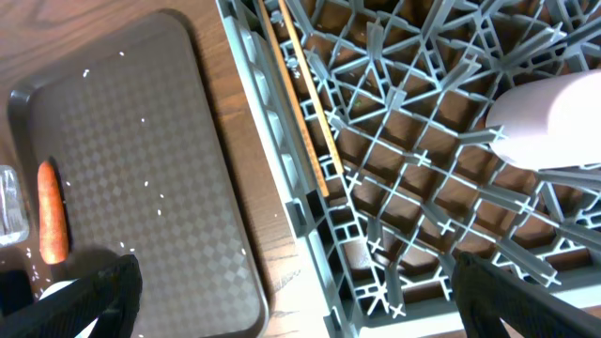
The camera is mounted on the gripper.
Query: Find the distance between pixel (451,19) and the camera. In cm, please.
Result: about 29 centimeters
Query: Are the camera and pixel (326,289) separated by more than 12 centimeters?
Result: yes
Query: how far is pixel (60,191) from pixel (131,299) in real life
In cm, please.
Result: about 44 centimeters
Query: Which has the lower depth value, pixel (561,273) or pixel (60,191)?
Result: pixel (561,273)
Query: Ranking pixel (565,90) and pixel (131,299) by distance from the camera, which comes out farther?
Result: pixel (565,90)
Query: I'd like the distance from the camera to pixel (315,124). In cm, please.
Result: about 32 centimeters
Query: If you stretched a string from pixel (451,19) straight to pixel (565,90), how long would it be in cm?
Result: about 14 centimeters
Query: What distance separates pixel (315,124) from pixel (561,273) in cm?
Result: about 27 centimeters
